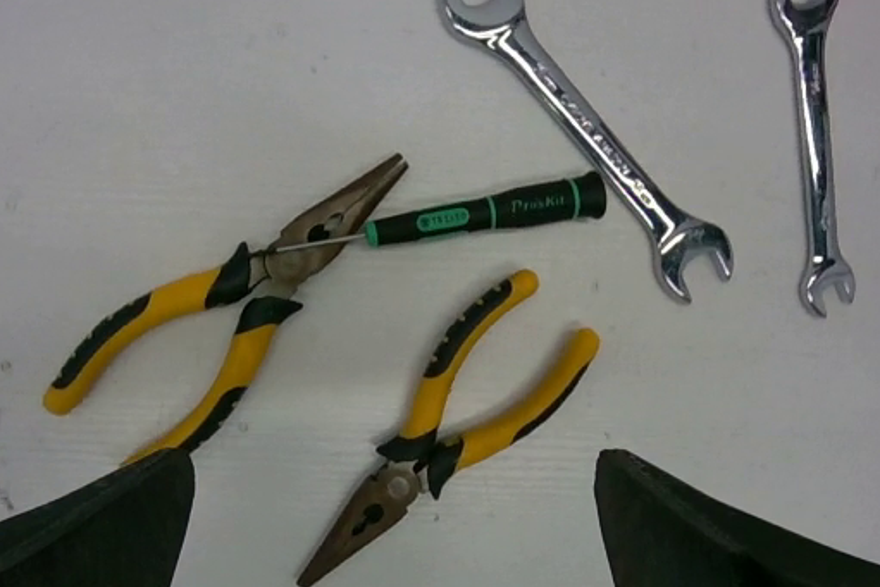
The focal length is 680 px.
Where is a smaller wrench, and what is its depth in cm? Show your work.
Location: (801, 23)
Edges: (803, 4), (821, 315)
Span in pixels = √((821 − 803)² + (315 − 4)²) = 312 px
Actual span ≈ 13.4 cm
Distance = focal length × actual span ÷ span in pixels = 680 × 13.4 ÷ 312 = 29.2 cm
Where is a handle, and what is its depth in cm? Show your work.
Location: (465, 450)
Edges: (429, 485), (598, 346)
Span in pixels = √((598 − 429)² + (485 − 346)²) = 219 px
Actual span ≈ 9.1 cm
Distance = focal length × actual span ÷ span in pixels = 680 × 9.1 ÷ 219 = 28.3 cm
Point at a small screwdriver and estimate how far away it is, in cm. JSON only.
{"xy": [557, 200], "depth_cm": 26.5}
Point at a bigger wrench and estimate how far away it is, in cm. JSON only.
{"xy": [495, 23], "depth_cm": 26.3}
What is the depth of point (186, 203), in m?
0.257
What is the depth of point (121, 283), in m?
0.257
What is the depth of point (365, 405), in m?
0.280
